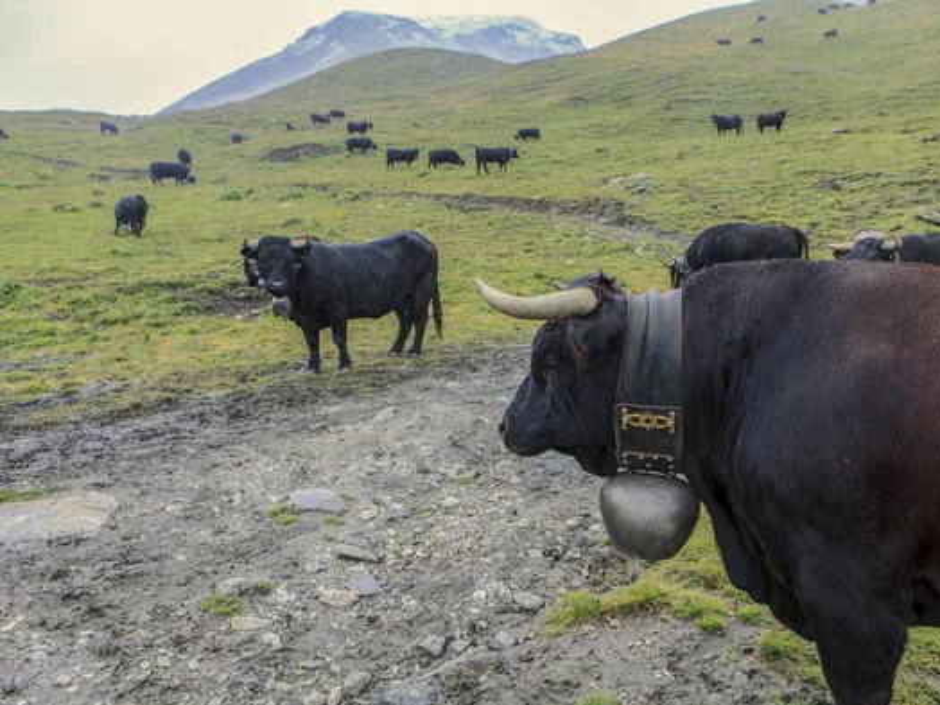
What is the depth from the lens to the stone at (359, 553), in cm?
552.7
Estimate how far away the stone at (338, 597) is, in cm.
498.8
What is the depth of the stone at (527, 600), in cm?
476.8
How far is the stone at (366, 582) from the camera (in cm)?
515.6
